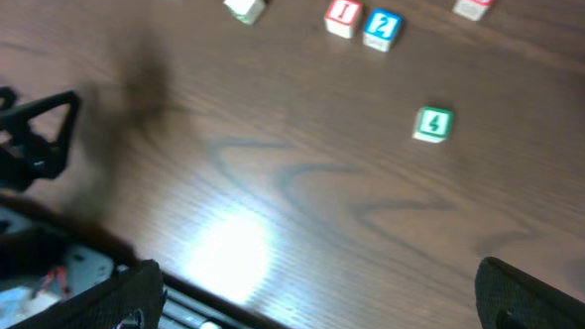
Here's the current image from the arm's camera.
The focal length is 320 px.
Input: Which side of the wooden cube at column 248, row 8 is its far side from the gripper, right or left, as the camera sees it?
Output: Left.
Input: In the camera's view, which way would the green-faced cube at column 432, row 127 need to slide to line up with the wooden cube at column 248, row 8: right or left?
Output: Left.
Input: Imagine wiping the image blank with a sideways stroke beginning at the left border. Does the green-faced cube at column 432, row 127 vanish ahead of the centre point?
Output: No.
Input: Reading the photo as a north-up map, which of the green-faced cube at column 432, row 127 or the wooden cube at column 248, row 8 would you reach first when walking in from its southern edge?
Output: The green-faced cube.
